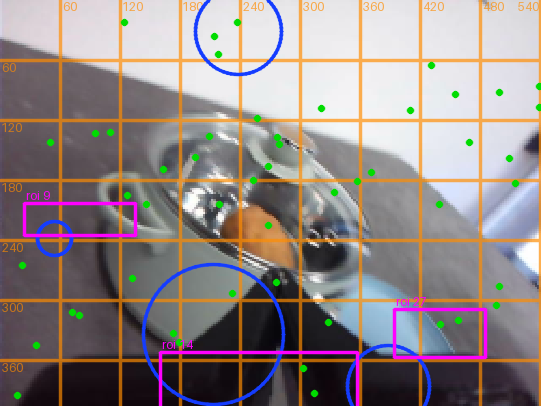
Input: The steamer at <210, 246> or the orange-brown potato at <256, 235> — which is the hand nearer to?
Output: steamer
